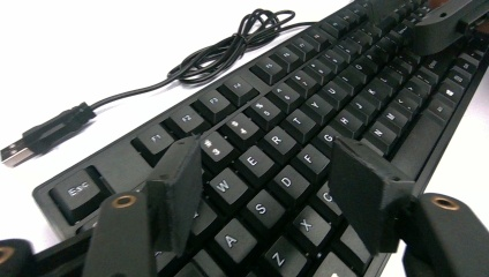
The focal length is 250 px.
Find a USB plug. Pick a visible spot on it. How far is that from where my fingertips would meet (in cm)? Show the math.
Where the fingertips would meet: pixel (265, 155), depth ~ 11.4 cm
USB plug: pixel (50, 133), depth ~ 12.8 cm
Forward = object depth - fingertip depth = 12.8 - 11.4 = 1.4 cm
Right of the fingertips ~ -11.0 cm
Down from the fingertips ~ -1.0 cm
Distance = sqrt(forward**2 + right**2 + down**2) = sqrt(1.4**2 + (-11.0)**2 + (-1.0)**2) = 11.1 cm
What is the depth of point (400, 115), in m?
0.159
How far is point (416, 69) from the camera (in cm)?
19.5
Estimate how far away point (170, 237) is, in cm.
7.0
